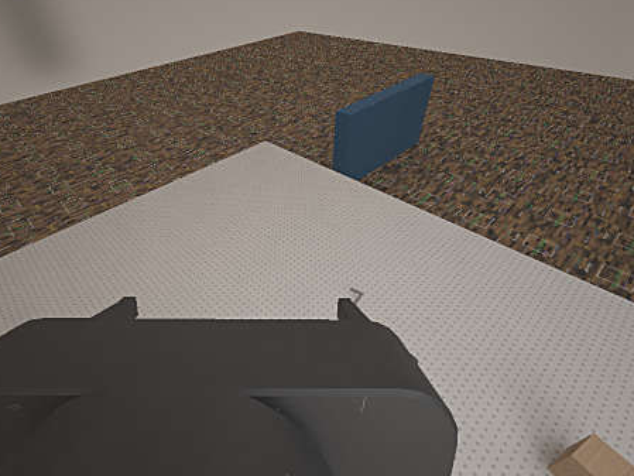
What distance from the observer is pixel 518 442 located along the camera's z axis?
1.142 ft

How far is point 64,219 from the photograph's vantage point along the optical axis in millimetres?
1678

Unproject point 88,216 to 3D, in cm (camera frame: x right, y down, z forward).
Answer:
(-131.0, -12.1, 170.3)

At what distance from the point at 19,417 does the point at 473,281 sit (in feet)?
1.804

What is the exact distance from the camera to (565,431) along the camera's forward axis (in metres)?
0.360

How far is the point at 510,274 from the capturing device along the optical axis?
1.754ft

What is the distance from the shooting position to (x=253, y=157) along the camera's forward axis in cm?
81.7

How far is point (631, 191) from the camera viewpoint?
1.998 m

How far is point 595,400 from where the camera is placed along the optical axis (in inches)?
15.30

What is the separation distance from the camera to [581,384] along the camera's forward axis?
40.2 cm

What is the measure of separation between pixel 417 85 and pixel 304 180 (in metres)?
1.620

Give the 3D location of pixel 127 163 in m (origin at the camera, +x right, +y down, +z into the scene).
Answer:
(-1.354, -0.524, 2.176)

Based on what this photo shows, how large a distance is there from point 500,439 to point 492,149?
237.7 cm
